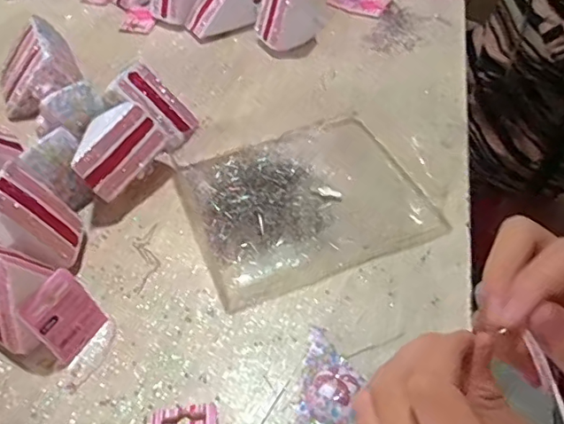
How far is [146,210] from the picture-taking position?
0.49 m

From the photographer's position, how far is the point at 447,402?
19.9cm

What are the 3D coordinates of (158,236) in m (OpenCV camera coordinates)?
(-0.110, 0.022, 0.466)

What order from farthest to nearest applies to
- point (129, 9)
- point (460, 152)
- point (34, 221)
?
point (129, 9) → point (460, 152) → point (34, 221)

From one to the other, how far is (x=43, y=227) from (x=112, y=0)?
1.518 feet

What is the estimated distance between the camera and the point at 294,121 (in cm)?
56.5

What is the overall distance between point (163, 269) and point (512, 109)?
24.86 inches

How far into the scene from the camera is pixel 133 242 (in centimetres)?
46.3

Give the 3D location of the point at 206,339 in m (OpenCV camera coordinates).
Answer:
(-0.057, 0.096, 0.399)

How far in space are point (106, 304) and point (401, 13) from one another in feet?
1.77

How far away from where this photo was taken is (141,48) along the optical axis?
67.7 centimetres

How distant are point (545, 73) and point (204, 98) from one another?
520mm

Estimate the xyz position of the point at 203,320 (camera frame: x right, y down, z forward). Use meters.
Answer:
(-0.061, 0.084, 0.410)

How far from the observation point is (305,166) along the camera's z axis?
1.697 feet

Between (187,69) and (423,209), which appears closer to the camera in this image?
(423,209)

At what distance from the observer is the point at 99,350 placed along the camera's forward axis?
392 millimetres

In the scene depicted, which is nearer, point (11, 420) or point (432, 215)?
point (11, 420)

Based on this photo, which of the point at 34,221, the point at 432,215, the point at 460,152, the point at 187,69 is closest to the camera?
the point at 34,221

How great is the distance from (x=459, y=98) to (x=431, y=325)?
30.1 cm

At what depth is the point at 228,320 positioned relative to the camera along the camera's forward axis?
40.9 centimetres

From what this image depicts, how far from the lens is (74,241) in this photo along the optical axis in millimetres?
442

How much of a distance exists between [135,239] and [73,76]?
0.23 m

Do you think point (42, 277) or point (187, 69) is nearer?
point (42, 277)
